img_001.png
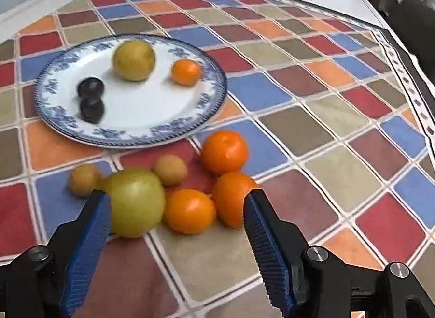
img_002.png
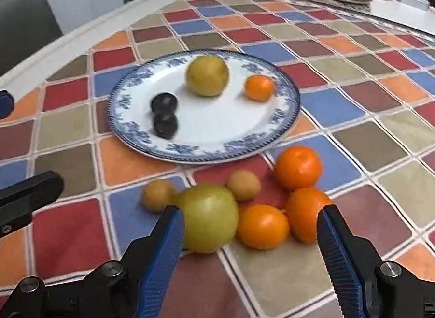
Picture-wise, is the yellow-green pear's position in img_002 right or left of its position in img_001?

Right

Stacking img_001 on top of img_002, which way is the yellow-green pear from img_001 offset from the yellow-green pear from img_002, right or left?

Left

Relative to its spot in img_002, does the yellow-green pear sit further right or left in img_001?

Left

